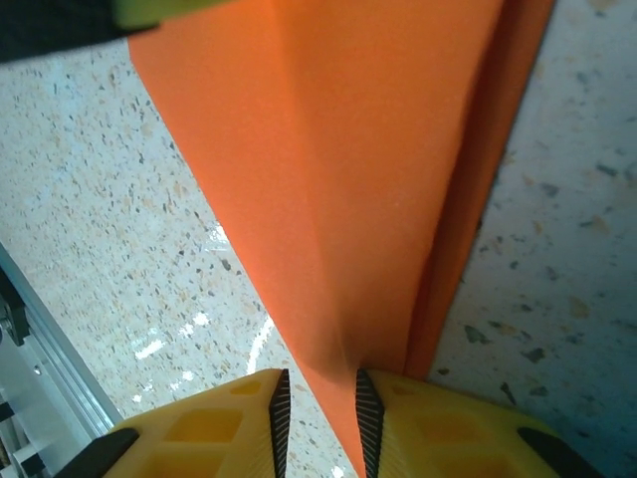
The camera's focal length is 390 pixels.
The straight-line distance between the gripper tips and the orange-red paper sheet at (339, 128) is 60 mm.
